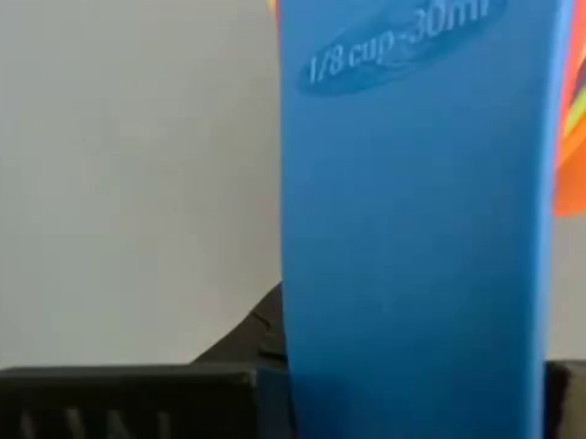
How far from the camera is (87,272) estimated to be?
0.209 meters

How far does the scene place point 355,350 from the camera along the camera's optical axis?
6.3 centimetres

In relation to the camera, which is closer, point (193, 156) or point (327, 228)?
point (327, 228)

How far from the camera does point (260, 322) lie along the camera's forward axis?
0.234 feet

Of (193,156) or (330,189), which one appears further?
(193,156)

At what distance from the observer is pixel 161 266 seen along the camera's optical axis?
205 millimetres

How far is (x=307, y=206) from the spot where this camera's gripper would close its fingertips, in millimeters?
47

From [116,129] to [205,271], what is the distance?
81 mm

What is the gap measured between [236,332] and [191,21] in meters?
0.161

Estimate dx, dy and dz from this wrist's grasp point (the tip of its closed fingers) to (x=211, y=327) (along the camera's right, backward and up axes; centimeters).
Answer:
(-5.9, -9.9, -3.7)

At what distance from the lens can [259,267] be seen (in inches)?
7.75

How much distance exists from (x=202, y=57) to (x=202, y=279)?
107 mm

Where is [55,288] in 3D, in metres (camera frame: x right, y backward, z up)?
(-0.123, -0.212, -0.036)

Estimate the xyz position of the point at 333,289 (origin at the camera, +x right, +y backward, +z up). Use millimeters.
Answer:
(7, -65, -12)

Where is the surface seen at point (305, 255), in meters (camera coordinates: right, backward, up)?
(0.002, -0.068, -0.006)

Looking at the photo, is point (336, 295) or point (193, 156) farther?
point (193, 156)

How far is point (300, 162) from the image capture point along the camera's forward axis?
69mm

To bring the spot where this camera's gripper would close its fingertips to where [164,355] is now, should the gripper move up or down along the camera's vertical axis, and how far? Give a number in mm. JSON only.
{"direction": "down", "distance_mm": 54}

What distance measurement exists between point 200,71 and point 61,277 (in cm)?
12.8

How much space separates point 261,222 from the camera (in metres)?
0.193

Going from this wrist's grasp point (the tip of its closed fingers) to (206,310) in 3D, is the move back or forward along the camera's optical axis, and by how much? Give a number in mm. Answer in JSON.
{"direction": "forward", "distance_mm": 97}

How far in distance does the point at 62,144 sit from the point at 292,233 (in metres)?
0.175

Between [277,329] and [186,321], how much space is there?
15.5cm

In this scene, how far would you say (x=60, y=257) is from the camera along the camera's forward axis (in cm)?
20.9

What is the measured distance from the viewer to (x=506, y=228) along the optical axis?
0.053 metres
